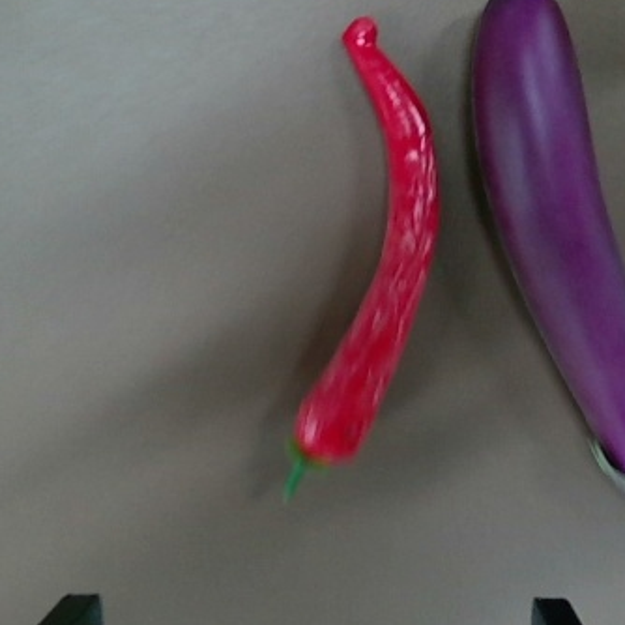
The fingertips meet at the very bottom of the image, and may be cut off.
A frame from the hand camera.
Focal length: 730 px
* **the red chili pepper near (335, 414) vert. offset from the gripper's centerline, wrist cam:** 1.0 inches up
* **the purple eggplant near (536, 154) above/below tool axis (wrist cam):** 4.6 inches up
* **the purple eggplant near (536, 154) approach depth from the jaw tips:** 3.4 inches
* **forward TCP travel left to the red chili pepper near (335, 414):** 4.4 inches
